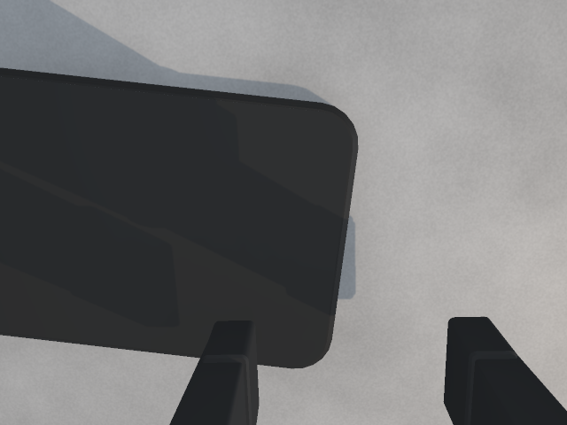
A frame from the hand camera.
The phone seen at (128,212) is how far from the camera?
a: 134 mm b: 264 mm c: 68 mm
a
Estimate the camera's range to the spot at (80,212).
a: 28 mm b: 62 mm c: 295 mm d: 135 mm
d
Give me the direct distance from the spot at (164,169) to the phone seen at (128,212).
15 mm
